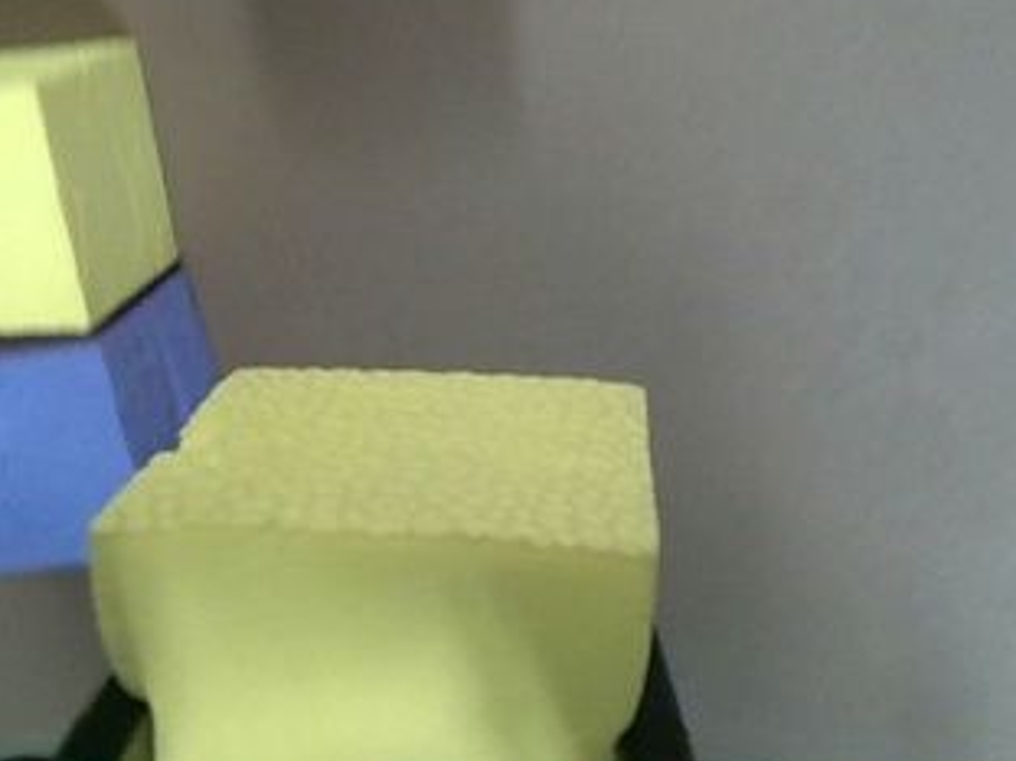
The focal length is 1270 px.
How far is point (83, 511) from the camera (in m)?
0.330
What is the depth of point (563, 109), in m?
0.336
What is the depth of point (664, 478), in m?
0.366
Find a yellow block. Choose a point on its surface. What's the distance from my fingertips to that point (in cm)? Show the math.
Where the fingertips would meet: at (397, 724), depth: about 16.4 cm
Yellow block: at (377, 592), depth: about 12.7 cm
Forward = object depth - fingertip depth = 12.7 - 16.4 = -3.7 cm
Right of the fingertips: about 0.0 cm
Down from the fingertips: about -2.7 cm
Straight-line distance = sqrt(forward^2 + right^2 + down^2) = sqrt((-3.7)^2 + 0.0^2 + (-2.7)^2) = 4.6 cm
